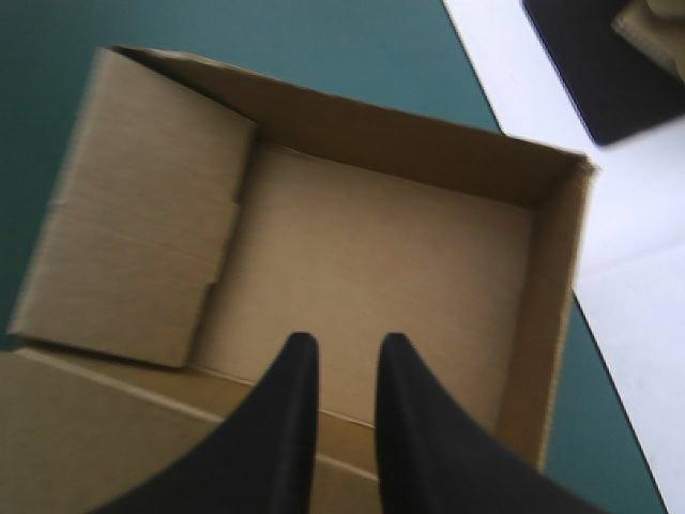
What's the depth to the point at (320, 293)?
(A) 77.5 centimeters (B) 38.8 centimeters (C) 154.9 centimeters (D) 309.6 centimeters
B
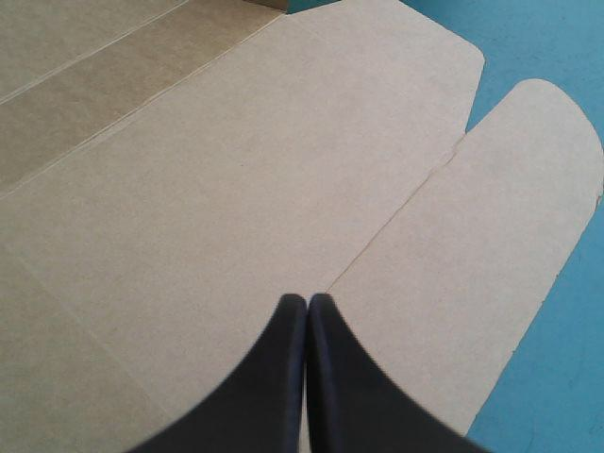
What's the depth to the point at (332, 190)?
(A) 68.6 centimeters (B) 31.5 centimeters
B
